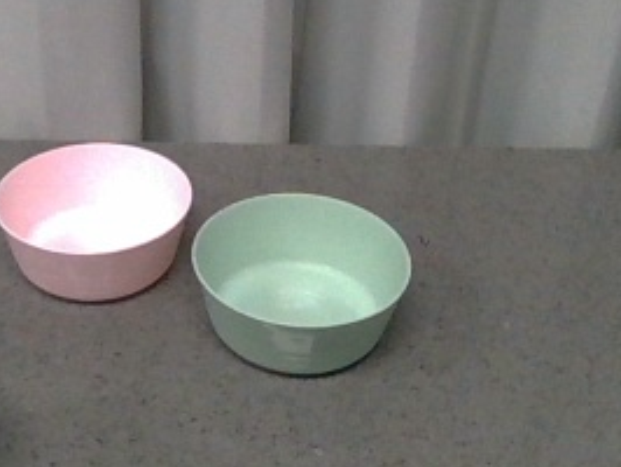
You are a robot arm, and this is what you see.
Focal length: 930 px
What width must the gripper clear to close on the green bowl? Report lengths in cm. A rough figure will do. about 11 cm
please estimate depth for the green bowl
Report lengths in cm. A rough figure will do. about 56 cm
